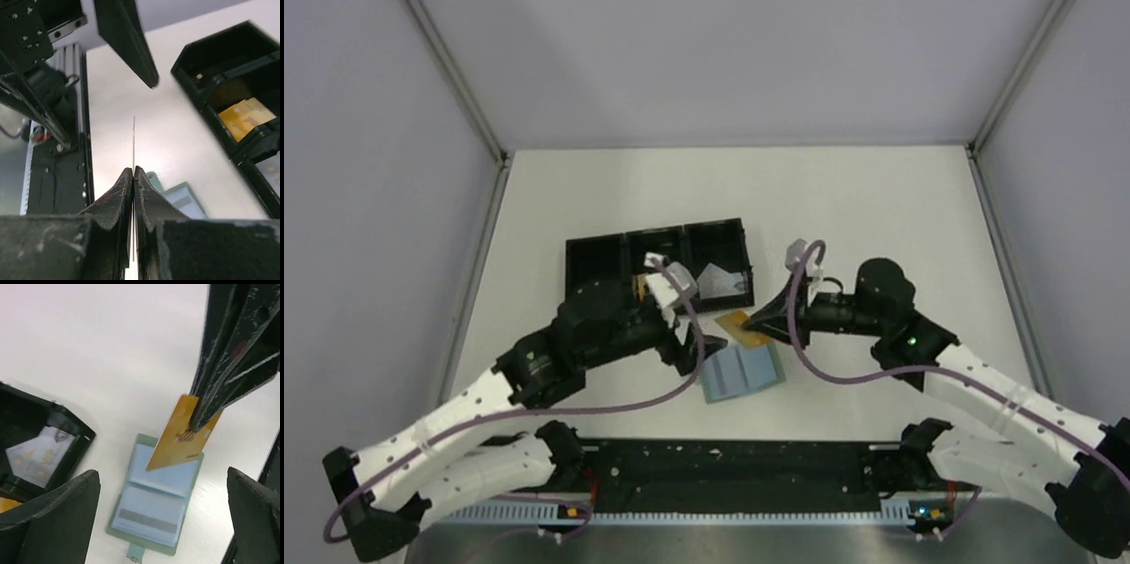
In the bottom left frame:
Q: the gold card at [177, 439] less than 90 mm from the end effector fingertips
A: yes
